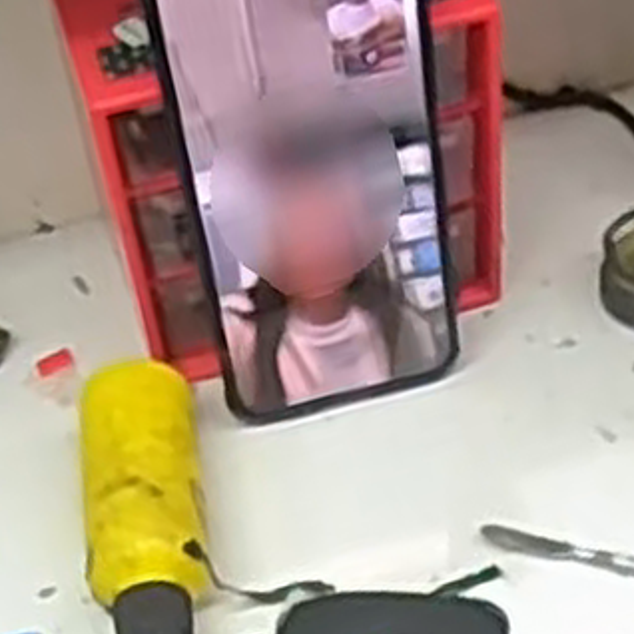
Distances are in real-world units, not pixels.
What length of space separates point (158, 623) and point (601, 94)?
30.0 cm

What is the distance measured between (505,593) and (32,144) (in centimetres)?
24.1

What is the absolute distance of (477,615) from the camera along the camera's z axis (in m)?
0.450

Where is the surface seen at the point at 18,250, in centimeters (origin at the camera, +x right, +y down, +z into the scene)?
(-11.1, -2.4, 58.1)

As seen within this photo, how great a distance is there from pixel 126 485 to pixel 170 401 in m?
0.037

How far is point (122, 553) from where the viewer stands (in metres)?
0.436

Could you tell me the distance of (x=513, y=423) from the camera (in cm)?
50.2

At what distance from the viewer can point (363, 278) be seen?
492 millimetres

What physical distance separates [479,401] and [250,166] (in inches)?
4.51

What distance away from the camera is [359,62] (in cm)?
44.7

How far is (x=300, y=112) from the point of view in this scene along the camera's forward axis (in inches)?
17.74

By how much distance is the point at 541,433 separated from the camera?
0.497 metres

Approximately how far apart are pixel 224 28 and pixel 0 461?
168 mm

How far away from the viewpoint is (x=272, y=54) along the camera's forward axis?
439 mm

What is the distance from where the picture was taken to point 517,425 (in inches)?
19.74

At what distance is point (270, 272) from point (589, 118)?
18.7cm

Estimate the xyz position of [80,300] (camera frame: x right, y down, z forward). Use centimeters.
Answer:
(-8.4, -0.6, 55.6)

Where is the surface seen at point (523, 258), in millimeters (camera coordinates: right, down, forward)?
(74, -21, 557)
